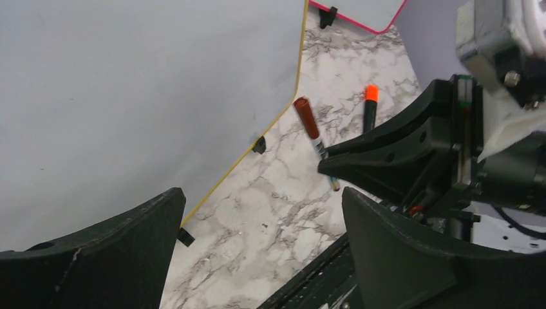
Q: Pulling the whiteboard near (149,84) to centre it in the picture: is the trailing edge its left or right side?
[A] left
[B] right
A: [A]
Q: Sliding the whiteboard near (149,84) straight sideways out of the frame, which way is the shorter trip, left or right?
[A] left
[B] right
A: [A]
